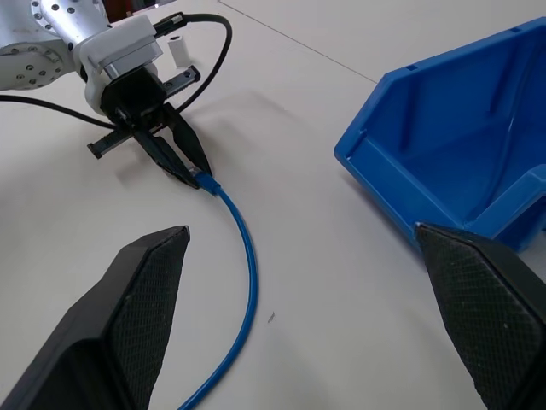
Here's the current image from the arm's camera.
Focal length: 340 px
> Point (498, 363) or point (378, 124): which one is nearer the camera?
That would be point (498, 363).
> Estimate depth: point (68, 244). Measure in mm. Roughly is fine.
Looks like 270 mm.
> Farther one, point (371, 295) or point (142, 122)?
I'd go with point (142, 122).
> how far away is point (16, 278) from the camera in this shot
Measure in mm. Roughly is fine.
Approximately 255 mm.
